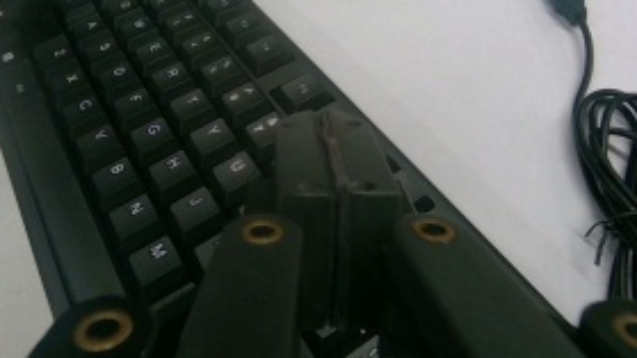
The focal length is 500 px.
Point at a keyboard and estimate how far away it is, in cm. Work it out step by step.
Location: (140, 99)
Edge pixels: (25, 228), (253, 1)
Span in the image = √((253 - 25)² + (228 - 1)²) = 322 px
Actual span ≈ 13.8 cm
Distance from the camera = focal length · actual span / span in the image = 500 · 13.8 / 322 = 21.4 cm
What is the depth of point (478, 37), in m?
0.243
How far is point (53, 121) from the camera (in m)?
0.200
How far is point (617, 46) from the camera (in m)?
0.235
